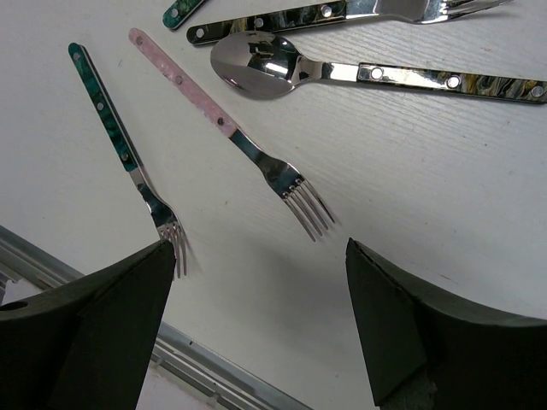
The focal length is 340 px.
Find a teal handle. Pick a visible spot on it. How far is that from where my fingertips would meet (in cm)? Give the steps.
Where the fingertips would meet: at (259, 247), depth: about 14.9 cm
Teal handle: at (90, 77), depth: about 27.4 cm
Ahead = object depth - fingertip depth = 27.4 - 14.9 = 12.5 cm
Right of the fingertips: about -14.6 cm
Down from the fingertips: about -12.7 cm
Straight-line distance = sqrt(ahead^2 + right^2 + down^2) = sqrt(12.5^2 + (-14.6)^2 + (-12.7)^2) = 23.0 cm
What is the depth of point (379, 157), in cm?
23.3
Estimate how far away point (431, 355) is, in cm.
7.0
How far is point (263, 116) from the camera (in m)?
0.249
